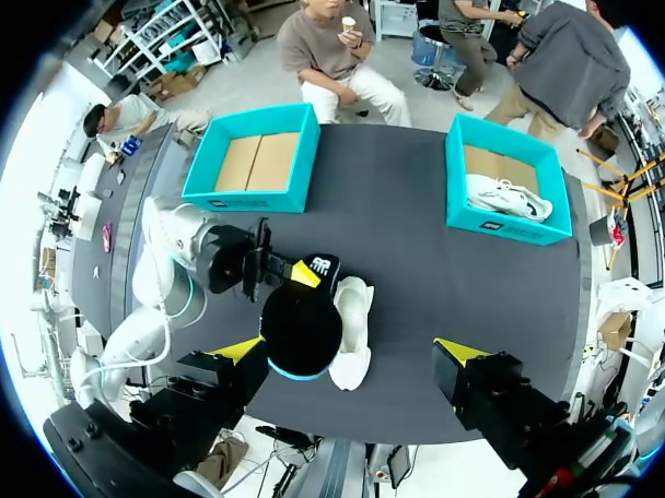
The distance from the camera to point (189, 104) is 83 inches.
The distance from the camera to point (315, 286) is 12 inches.
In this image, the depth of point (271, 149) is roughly 28 inches.
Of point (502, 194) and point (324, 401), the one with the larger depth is point (324, 401).
